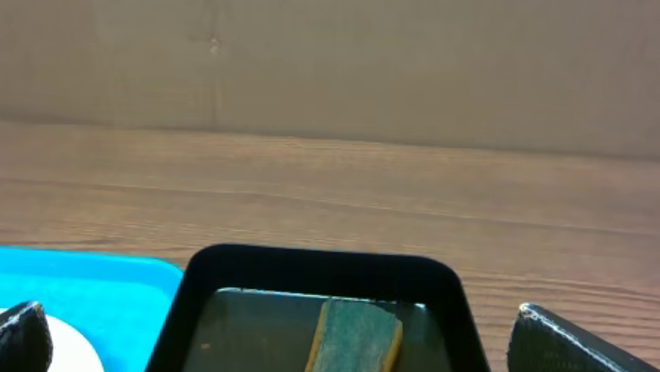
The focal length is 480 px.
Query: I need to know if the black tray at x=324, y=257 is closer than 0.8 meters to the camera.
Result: yes
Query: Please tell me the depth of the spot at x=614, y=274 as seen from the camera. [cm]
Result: Roughly 42.6 centimeters.
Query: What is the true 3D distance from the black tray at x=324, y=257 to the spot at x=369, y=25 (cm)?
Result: It comes to 31.7 centimeters.
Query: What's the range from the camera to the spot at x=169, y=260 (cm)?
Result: Close to 40.0 centimeters.
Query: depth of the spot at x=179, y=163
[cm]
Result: About 55.4 centimeters.
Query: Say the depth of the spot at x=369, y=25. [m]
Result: About 0.558 meters from the camera.
